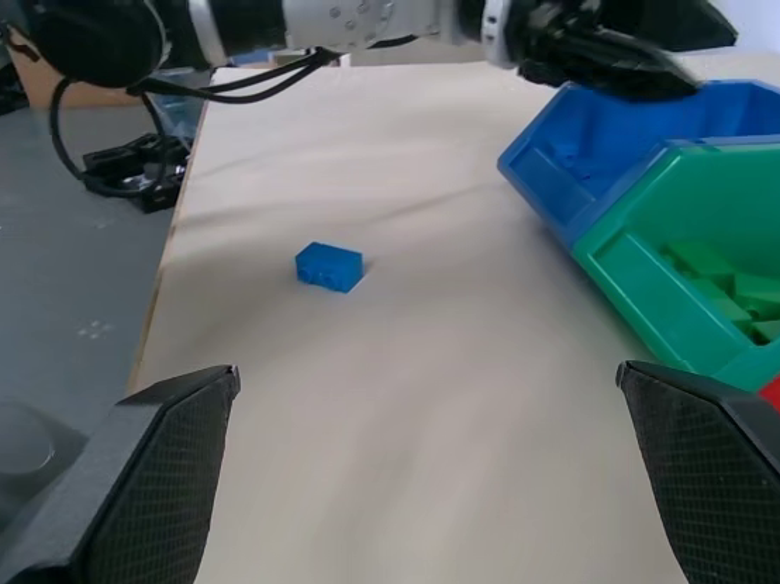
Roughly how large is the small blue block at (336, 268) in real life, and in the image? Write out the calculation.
Real size ~ 3.7 cm
Edge pixels: (295, 259), (362, 275)
Size in the image = sqrt((362 - 295)**2 + (275 - 259)**2) = 69 px
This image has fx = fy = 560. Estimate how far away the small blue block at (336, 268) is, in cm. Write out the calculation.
Distance from the camera = focal length * real size / size in the image = 560 * 3.7 / 69 = 30.0 cm
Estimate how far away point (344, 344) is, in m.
0.267
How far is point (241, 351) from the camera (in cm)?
26.2
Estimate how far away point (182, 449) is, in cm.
7.6
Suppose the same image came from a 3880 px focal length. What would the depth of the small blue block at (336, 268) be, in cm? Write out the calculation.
Distance from the camera = focal length * real size / size in the image = 3880 * 3.7 / 69 = 208.1 cm
